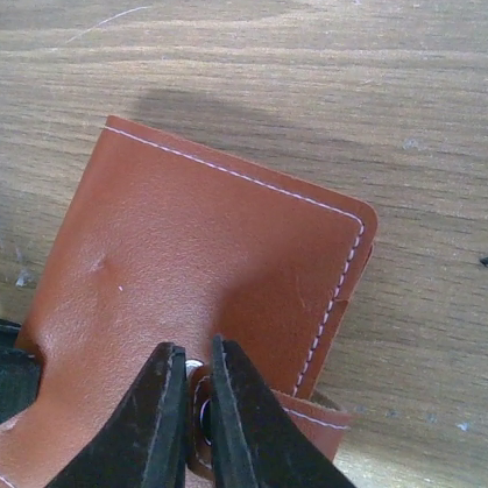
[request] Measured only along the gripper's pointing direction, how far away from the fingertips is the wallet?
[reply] approximately 0.9 inches
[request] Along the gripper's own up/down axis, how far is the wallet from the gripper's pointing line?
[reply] up 0.7 inches
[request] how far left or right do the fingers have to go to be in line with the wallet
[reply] left 0.1 inches
